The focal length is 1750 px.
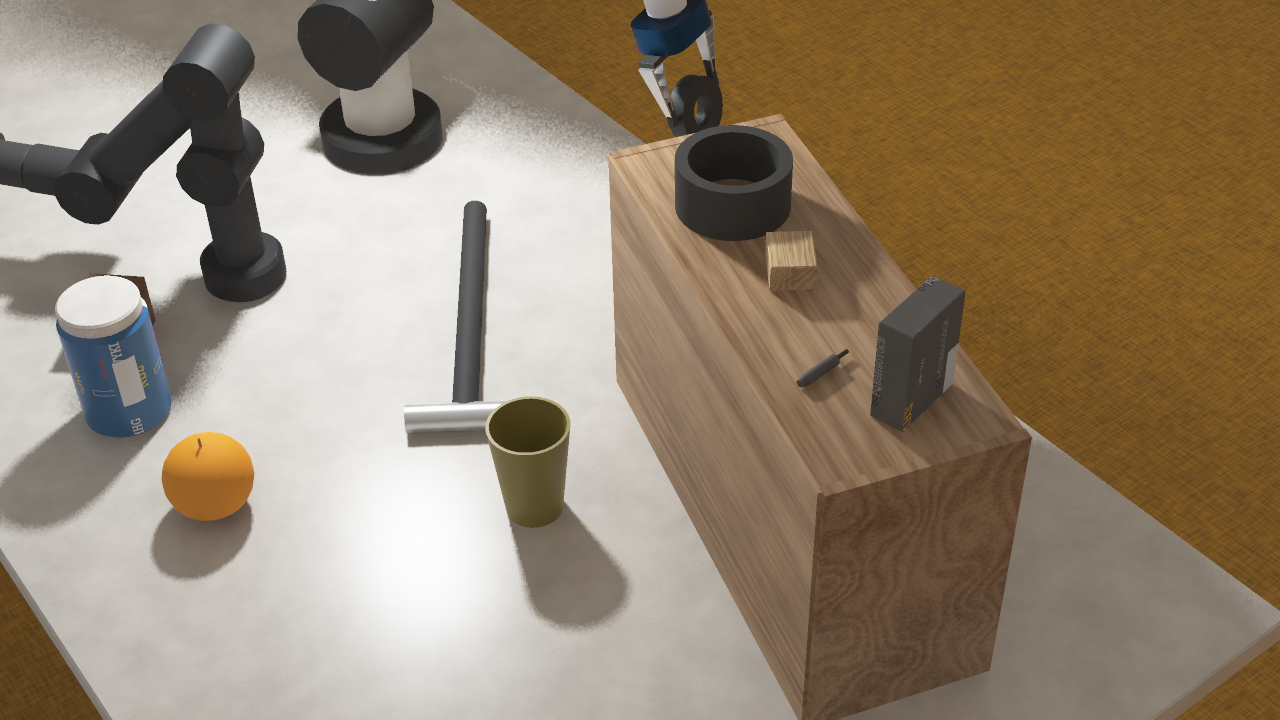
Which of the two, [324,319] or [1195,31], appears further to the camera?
[1195,31]

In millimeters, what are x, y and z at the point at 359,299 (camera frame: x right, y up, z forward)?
(-288, 62, 1801)

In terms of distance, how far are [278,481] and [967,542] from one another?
649mm

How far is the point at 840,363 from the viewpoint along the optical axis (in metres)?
1.32

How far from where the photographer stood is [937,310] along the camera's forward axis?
1.22 m

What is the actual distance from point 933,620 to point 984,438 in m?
0.18

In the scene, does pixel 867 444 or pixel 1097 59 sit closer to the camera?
pixel 867 444

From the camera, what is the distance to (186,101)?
164.5 centimetres

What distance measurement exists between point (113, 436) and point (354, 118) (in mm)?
492

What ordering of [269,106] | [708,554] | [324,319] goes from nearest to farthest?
1. [708,554]
2. [324,319]
3. [269,106]

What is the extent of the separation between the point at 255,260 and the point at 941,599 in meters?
0.82

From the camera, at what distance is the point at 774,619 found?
54.75 inches

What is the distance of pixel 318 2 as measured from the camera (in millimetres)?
1855

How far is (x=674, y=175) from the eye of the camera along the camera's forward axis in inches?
59.16

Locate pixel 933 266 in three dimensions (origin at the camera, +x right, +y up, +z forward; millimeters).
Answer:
(487, 155, 2910)

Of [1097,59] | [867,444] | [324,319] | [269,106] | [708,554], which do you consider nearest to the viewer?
[867,444]

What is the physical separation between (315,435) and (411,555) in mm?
186

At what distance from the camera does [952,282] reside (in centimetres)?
287.8

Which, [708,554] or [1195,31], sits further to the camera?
[1195,31]

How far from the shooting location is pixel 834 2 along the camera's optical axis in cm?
355.5

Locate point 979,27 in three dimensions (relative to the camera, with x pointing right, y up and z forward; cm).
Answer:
(67.2, 65.9, 347.3)

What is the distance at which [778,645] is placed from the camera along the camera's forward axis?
1.40 m

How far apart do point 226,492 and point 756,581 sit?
1.557ft
